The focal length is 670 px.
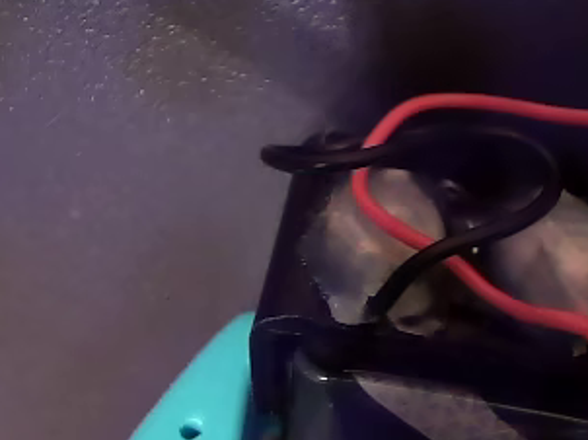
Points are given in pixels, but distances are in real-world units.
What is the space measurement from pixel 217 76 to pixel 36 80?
0.116ft

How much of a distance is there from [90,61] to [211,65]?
2.3 cm

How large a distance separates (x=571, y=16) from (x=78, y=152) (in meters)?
0.089

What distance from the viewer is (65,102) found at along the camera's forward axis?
0.407 feet

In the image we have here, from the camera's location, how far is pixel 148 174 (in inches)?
5.10

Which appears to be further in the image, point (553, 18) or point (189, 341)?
point (189, 341)

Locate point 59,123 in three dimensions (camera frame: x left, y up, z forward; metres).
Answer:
(0.045, 0.019, 0.127)

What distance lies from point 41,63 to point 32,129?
14 millimetres

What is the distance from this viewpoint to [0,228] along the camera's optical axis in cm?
14.2

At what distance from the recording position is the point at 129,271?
0.143 metres

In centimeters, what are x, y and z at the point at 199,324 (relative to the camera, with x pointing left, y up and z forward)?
(2.1, -2.3, 14.8)

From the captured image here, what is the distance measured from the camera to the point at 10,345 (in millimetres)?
161

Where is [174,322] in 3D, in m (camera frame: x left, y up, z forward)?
(0.027, -0.023, 0.148)

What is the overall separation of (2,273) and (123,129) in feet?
0.166

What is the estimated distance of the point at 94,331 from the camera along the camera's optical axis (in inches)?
6.06

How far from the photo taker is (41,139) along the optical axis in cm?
12.9

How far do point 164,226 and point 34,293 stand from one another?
3.9cm

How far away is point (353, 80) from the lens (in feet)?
0.372

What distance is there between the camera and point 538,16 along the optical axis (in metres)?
0.104
